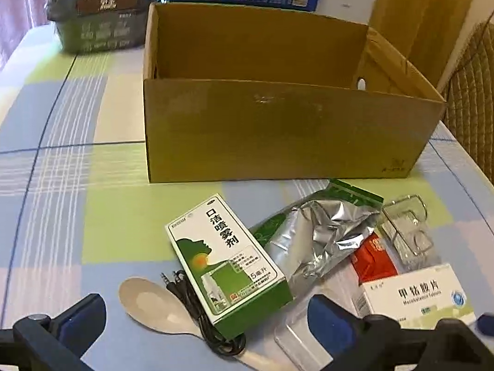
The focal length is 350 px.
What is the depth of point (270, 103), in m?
0.298
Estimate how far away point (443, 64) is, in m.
0.899
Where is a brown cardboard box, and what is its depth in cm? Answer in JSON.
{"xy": [251, 91], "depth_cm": 28.5}
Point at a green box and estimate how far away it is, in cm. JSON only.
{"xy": [238, 284], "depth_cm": 23.0}
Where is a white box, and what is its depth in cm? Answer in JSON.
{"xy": [418, 298], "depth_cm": 26.6}
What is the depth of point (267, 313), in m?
0.236
